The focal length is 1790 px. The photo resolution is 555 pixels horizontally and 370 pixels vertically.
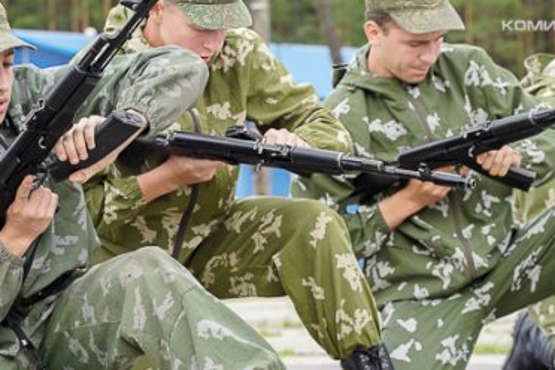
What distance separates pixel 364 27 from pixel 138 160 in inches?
58.2

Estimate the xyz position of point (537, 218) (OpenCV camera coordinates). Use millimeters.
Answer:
(1010, 130, 6972)

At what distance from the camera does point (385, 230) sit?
22.6ft

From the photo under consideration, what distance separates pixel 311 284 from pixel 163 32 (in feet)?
3.40

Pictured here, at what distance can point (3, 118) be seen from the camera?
5304mm

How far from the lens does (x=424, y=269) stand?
6996 mm

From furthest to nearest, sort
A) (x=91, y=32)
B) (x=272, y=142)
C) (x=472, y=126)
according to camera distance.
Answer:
(x=91, y=32) → (x=472, y=126) → (x=272, y=142)

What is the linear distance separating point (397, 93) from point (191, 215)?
108cm

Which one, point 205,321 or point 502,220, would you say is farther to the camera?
point 502,220

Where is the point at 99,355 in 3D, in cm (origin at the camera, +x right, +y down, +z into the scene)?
(-52, 50, 518)

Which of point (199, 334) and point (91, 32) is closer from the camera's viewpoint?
point (199, 334)

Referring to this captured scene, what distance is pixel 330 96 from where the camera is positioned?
277 inches

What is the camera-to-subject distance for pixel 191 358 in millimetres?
4732

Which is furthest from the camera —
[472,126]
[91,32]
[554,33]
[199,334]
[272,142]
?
[554,33]

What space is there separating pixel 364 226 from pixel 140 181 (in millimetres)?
1177

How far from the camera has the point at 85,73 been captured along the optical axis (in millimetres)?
4864

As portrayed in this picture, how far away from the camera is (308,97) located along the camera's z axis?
21.1 ft

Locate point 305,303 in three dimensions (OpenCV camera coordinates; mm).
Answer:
(91, 390, 5873)

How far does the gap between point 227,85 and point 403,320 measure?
1259 mm

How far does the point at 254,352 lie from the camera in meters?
4.67

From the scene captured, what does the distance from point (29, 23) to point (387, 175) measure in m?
64.7

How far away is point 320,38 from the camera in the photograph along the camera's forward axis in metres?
64.9

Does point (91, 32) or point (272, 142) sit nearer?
point (272, 142)
